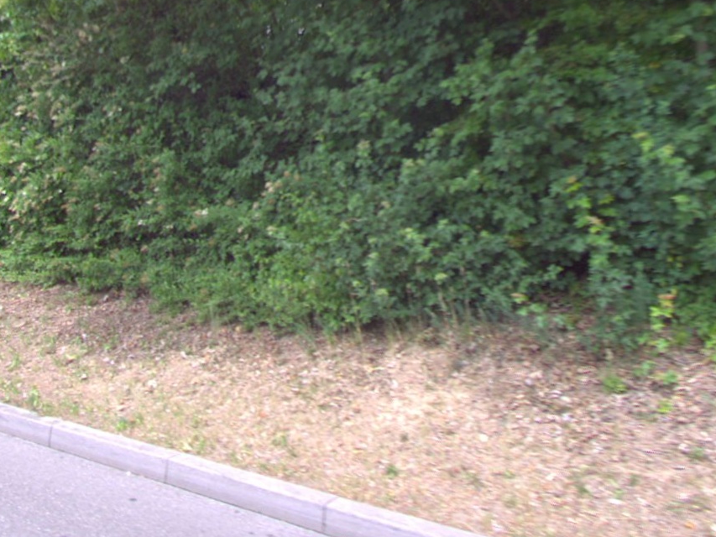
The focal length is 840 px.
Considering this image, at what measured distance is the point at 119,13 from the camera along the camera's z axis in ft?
20.7

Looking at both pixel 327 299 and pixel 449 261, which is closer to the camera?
pixel 449 261

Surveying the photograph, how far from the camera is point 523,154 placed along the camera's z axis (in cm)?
470

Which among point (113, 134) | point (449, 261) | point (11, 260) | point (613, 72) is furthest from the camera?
point (11, 260)

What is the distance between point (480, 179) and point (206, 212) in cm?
208

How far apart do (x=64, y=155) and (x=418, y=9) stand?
144 inches

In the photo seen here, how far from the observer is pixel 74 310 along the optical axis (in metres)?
7.01

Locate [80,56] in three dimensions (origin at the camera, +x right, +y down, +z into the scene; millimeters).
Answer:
(-2419, -1794, 6938)

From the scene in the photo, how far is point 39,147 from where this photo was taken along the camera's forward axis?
7536 millimetres

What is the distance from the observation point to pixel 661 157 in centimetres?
442

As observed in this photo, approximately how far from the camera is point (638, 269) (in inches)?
176

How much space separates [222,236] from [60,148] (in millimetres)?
1995

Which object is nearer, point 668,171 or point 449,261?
point 668,171

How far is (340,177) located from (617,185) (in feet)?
5.97

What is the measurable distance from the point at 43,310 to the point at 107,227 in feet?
2.95

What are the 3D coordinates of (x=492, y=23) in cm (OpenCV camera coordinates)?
(75, -136, 486)

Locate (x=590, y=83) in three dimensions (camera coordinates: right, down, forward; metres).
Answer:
(1.21, -0.96, 4.64)

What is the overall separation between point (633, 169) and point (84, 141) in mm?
4645

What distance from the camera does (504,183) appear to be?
16.1ft

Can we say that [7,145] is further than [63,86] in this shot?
Yes

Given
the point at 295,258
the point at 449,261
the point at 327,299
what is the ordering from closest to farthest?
the point at 449,261, the point at 327,299, the point at 295,258

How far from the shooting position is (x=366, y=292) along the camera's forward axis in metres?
5.40

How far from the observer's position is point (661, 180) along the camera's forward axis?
4641 mm
